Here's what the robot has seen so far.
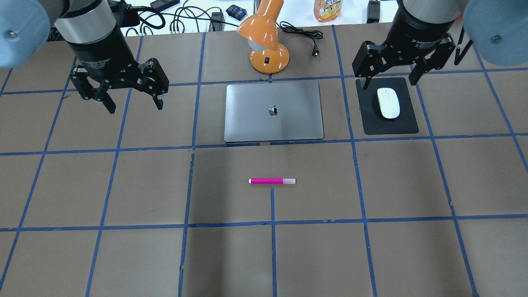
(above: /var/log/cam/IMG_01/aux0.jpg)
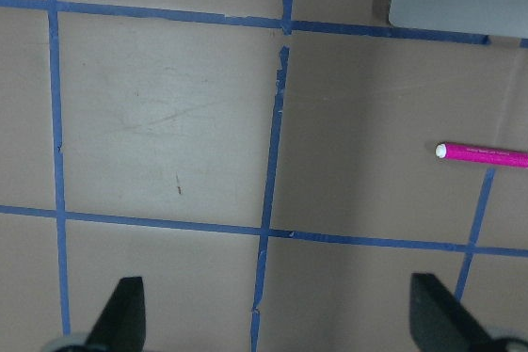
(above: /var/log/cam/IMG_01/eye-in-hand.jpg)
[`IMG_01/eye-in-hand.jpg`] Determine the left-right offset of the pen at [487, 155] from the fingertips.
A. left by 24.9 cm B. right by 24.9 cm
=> B.
